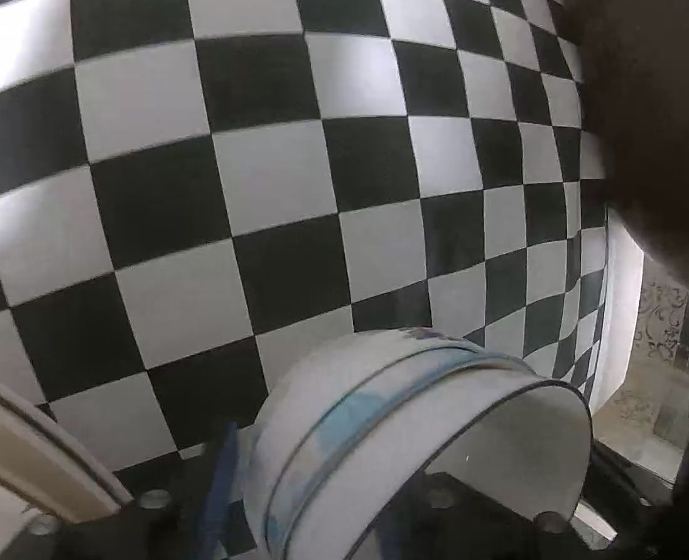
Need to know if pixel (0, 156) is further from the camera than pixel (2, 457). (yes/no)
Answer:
Yes
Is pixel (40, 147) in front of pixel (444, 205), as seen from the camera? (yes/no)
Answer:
Yes
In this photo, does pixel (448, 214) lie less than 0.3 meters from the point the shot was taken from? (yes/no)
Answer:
Yes
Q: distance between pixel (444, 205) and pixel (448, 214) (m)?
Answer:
They're about 0.005 meters apart.
